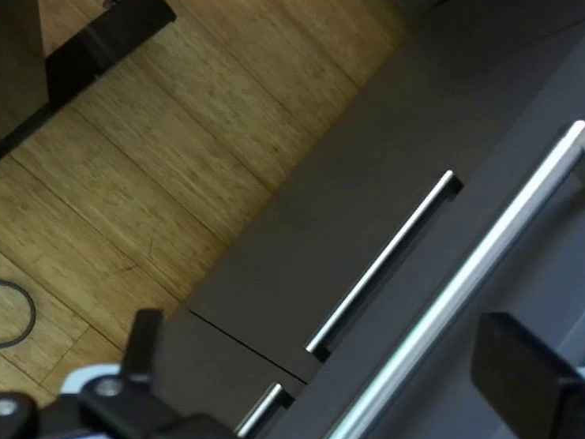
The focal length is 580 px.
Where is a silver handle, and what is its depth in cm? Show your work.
Location: (447, 177)
Edge pixels: (307, 350), (452, 171)
Apparent span = √((452 - 307)² + (350 - 171)²) = 230 px
True span ≈ 17.3 cm
Distance = focal length × true span / apparent span = 580 × 17.3 / 230 = 43.6 cm
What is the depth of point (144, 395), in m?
0.114
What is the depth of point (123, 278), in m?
1.053
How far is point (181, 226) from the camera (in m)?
1.068
